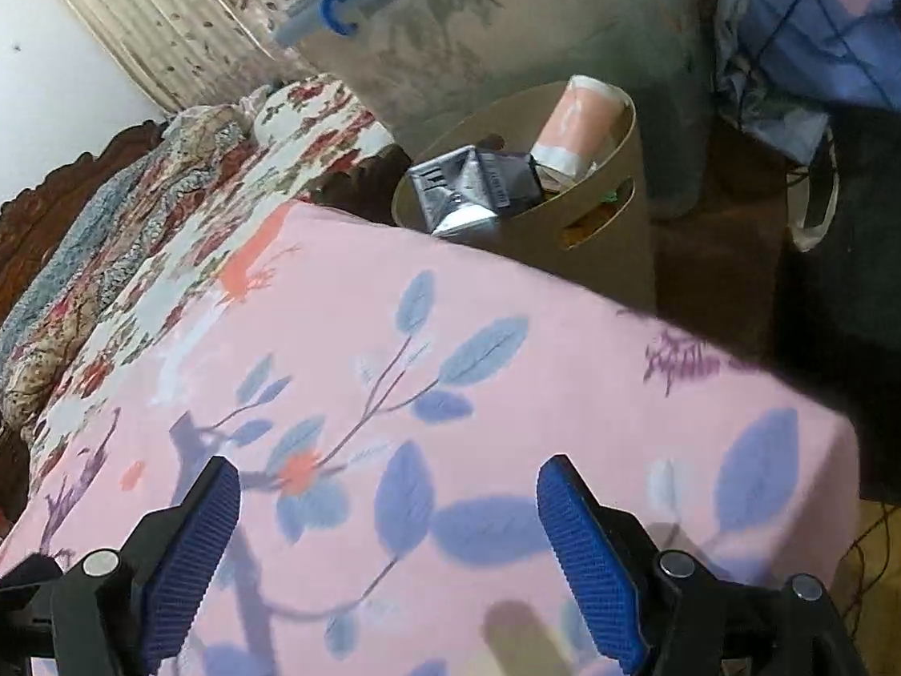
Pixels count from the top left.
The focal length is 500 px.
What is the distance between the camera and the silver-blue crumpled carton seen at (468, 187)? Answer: Approx. 27.7 centimeters.
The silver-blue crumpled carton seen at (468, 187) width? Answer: Approx. 4.5 centimeters.
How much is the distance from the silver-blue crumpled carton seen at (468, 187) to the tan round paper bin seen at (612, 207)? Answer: Approx. 12.0 centimeters.
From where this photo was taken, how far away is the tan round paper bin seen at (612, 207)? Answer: Approx. 31.7 centimeters.
